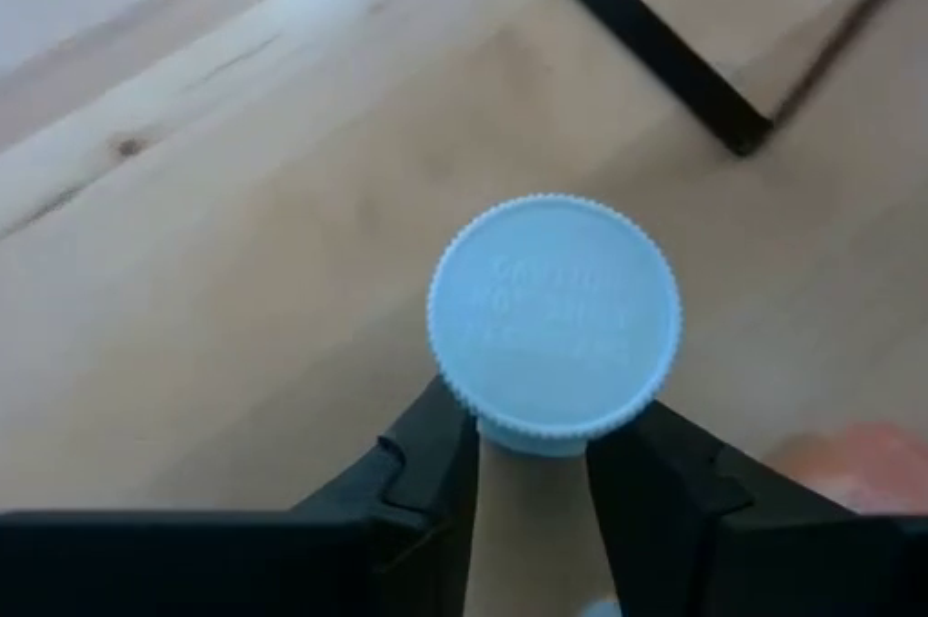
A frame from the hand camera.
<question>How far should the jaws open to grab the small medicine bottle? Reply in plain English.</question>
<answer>The true width of the small medicine bottle is 1.1 inches.</answer>
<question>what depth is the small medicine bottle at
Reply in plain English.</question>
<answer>From where the picture was taken, the small medicine bottle is about 2.6 inches away.</answer>
